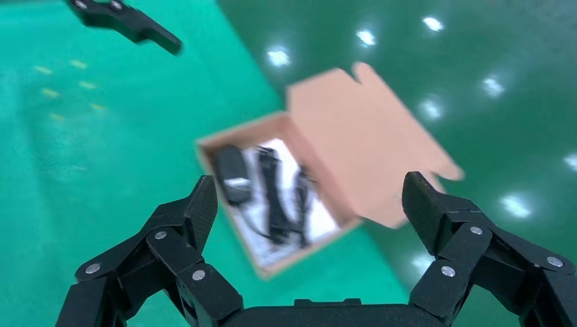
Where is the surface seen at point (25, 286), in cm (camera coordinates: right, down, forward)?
(-34.6, 15.6, 38.4)

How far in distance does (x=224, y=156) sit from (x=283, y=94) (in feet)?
0.725

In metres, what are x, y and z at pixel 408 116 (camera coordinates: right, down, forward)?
(0.251, -0.106, 0.629)

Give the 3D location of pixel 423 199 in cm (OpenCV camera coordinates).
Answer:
(5.8, 1.4, 12.9)

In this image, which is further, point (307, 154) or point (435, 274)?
point (307, 154)

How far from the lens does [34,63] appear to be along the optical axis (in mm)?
564

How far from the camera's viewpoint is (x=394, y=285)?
1.622 feet

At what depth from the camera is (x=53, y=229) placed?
42.6cm

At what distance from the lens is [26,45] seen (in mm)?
581

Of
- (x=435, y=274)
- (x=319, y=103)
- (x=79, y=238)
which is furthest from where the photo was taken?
(x=319, y=103)

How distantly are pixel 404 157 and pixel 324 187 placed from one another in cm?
16.8

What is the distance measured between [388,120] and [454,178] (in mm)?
171

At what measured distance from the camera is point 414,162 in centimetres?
56.8

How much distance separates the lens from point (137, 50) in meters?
0.636

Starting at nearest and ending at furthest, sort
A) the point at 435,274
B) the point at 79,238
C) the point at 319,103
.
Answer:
the point at 435,274 → the point at 79,238 → the point at 319,103

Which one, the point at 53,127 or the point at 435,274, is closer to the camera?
the point at 435,274

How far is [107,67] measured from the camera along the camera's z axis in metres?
0.597

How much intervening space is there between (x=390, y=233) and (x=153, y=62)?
594mm

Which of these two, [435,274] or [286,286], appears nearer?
[435,274]

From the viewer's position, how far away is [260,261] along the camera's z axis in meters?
0.465

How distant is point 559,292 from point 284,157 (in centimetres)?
50.7

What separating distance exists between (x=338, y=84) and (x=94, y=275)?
0.608 m

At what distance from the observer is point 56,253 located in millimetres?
411
